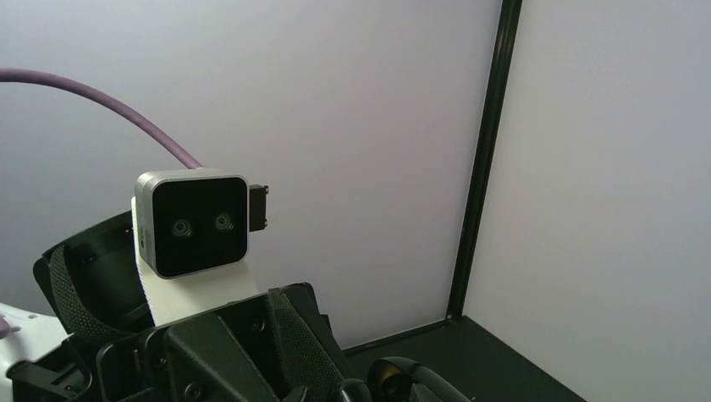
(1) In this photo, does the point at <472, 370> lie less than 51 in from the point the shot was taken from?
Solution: Yes.
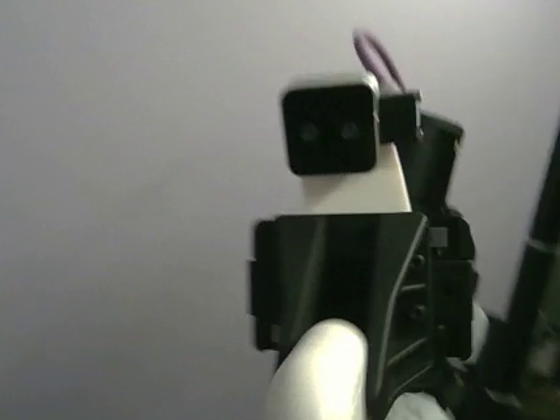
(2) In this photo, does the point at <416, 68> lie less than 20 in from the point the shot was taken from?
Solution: No.
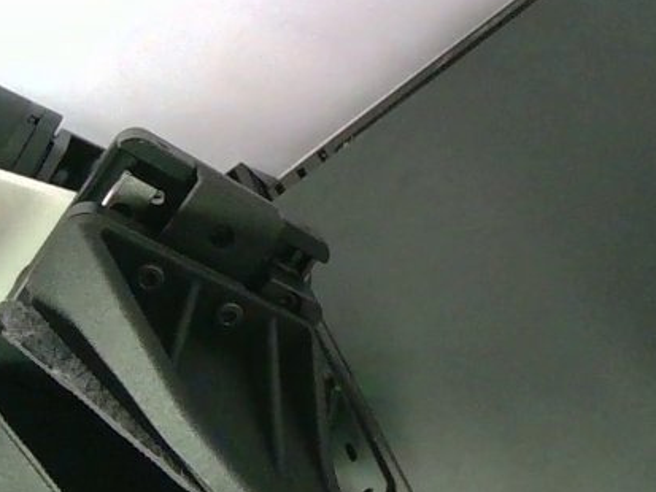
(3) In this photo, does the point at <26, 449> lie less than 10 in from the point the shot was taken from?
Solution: Yes.
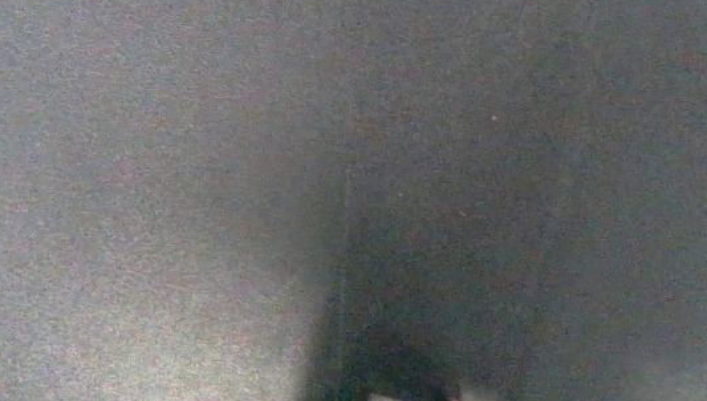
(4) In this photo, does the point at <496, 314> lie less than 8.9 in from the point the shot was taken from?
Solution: Yes.
